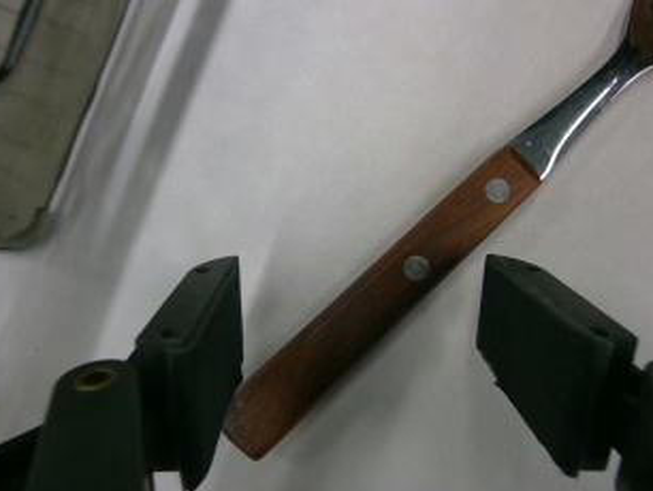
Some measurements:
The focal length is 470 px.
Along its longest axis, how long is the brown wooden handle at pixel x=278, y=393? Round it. 10 cm.
